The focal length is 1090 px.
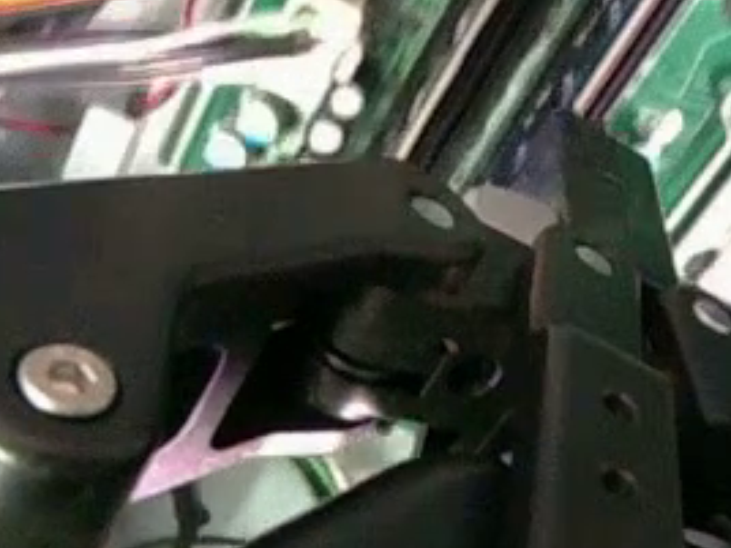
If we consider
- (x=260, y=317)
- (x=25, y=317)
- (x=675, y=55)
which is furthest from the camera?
(x=675, y=55)

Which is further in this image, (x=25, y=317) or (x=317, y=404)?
(x=317, y=404)

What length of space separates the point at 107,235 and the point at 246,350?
0.064 ft

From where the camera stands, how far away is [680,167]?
0.677 ft

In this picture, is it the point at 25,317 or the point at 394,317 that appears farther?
the point at 394,317

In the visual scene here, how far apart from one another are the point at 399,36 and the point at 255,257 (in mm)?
110

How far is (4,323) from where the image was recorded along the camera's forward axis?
8.0 cm

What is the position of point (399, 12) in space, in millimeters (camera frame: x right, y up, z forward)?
(6, 48, 199)

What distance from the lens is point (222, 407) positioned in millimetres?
108

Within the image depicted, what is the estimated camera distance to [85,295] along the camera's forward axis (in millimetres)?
86

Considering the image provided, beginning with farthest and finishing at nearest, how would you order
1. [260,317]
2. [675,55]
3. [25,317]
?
[675,55] > [260,317] > [25,317]

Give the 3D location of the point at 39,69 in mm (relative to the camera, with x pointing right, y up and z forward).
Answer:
(-46, 29, 160)

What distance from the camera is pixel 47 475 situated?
0.239 feet

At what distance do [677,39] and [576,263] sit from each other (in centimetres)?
8.5

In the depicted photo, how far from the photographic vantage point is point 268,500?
0.946 ft

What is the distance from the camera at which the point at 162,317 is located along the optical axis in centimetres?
8.8

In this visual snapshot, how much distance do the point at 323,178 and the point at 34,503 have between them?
0.05 meters

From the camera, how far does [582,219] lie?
0.464 ft

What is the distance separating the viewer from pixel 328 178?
11.8cm

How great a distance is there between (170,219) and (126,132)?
136 mm

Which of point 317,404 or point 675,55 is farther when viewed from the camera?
point 675,55

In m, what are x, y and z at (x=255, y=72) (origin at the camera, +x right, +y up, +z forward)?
(-0.017, 0.032, 0.174)

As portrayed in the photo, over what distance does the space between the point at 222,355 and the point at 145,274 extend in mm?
16
